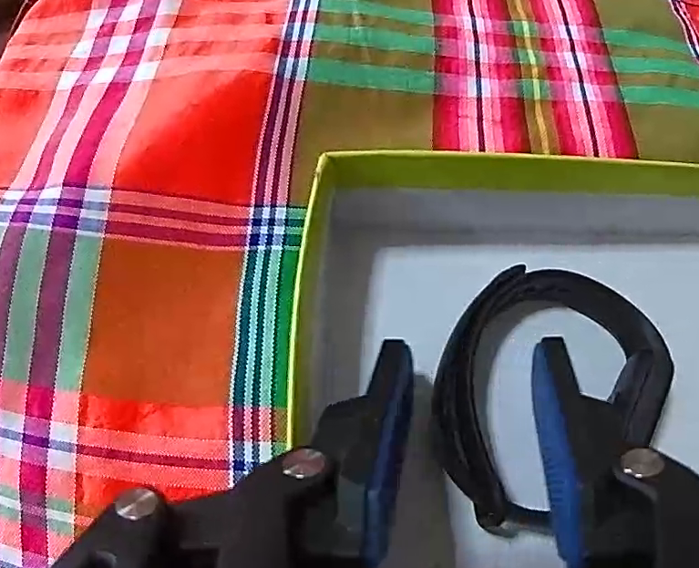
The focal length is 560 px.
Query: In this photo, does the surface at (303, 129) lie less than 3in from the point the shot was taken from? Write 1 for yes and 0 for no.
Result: 0
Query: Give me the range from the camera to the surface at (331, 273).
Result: approx. 5.6in
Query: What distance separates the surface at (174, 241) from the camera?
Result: approx. 5.8in
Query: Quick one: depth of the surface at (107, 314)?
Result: approx. 5.5in
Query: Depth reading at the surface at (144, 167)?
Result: approx. 6.0in
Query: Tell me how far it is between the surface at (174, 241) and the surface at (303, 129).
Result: approx. 2.0in
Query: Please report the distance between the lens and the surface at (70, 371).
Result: approx. 5.3in
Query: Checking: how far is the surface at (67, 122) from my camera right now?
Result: approx. 6.4in
